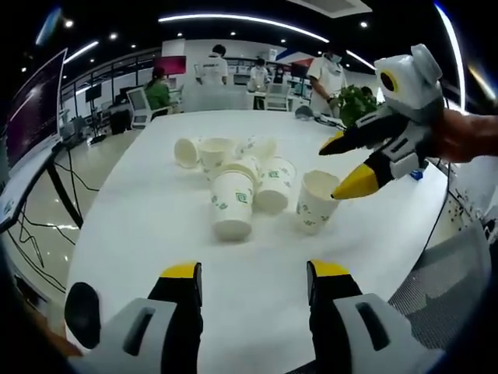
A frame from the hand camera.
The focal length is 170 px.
**Question:** If you walked around to the far side and faced the camera, would the plant be on your right or left relative to the white paper cup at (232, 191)?
**Answer:** left

**Question:** If a cloth is pulled across the picture starting from the right edge, which gets covered first: the white paper cup or the plant?
**Answer:** the plant

**Question:** Would the camera flash's light be stronger by the time it reached the plant than at the white paper cup?
**Answer:** no

**Question:** In a depth visualization where nearer surfaces are drawn brighter, which would appear brighter, the white paper cup or the plant?
**Answer:** the white paper cup

**Question:** Which of the plant or the white paper cup leaves more empty space between itself and the bottom of the image?
**Answer:** the plant

